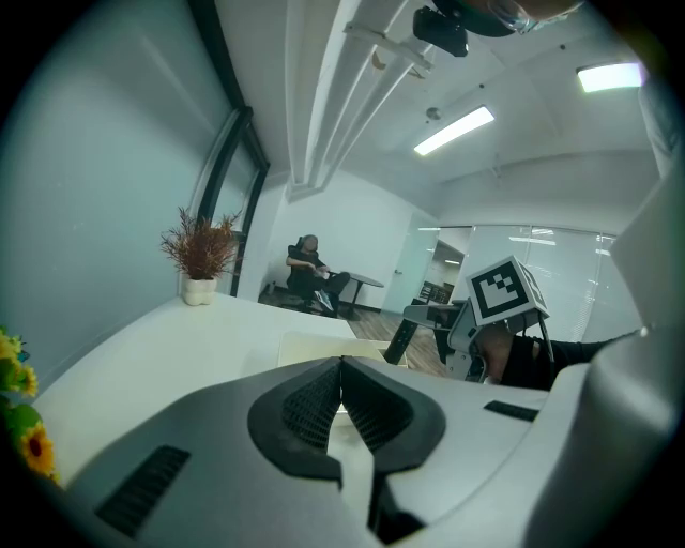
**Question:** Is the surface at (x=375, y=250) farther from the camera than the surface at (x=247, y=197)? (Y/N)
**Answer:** Y

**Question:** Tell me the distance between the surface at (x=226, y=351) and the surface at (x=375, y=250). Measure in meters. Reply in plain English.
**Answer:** The distance separating the surface at (x=226, y=351) and the surface at (x=375, y=250) is roughly 3.14 m.

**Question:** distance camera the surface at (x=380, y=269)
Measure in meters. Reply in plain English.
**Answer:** Seen from the camera, the surface at (x=380, y=269) lies at a depth of 3.31 m.

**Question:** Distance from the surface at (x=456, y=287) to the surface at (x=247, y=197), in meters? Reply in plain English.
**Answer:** The actual distance between the surface at (x=247, y=197) and the surface at (x=456, y=287) is close to 3.63 m.

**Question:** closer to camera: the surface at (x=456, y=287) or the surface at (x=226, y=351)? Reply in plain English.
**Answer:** Of the two, the surface at (x=456, y=287) and the surface at (x=226, y=351), the one nearest the camera is the surface at (x=226, y=351).

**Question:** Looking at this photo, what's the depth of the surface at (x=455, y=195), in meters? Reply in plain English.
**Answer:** The camera is separated from the surface at (x=455, y=195) by 2.94 m.

